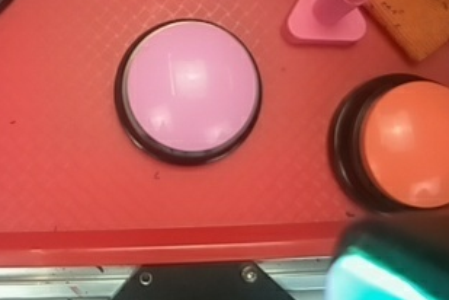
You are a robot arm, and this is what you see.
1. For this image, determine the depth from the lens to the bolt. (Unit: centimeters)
I'd say 26.2 centimetres.
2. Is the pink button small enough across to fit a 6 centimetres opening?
no
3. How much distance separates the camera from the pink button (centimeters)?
About 26.4 centimetres from the camera.
